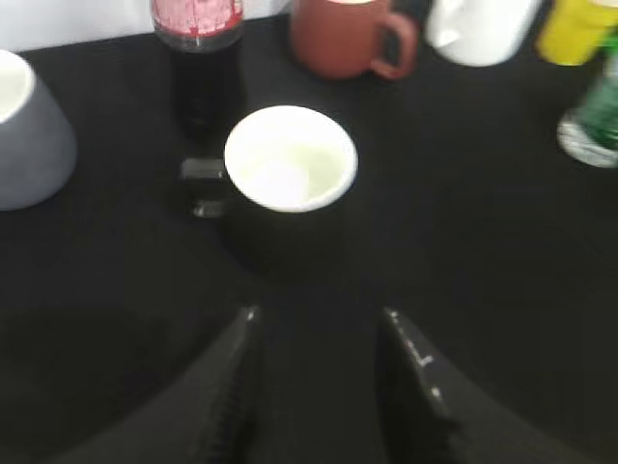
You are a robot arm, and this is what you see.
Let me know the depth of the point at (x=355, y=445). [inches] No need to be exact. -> Close to 11in.
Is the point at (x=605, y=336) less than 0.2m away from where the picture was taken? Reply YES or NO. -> NO
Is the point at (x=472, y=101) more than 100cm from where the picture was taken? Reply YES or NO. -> NO
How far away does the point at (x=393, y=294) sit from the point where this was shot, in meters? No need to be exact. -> I'd estimate 0.33m.
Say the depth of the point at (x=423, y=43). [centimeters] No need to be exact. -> Somewhere near 48cm.
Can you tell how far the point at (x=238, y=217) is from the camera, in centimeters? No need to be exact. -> It's about 35cm away.
